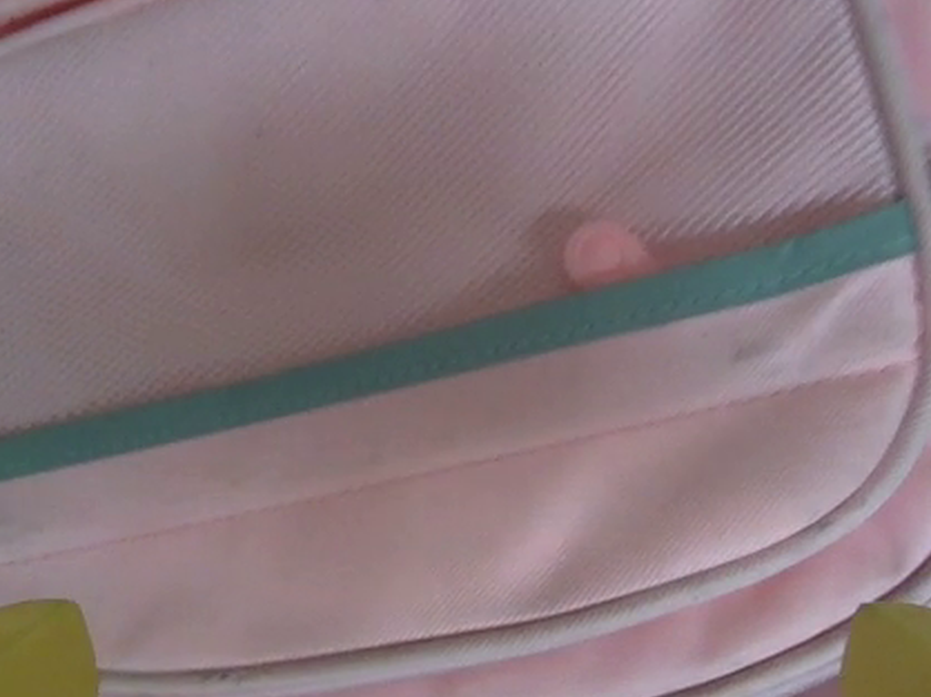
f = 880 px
Q: If the teal trim strip at (742, 279) were slid right in the camera's view with the gripper held still, would the two get closer?
A: no
Q: Suppose the teal trim strip at (742, 279) gets bumped rightward in the photo. Does that move it toward the centre?
A: no
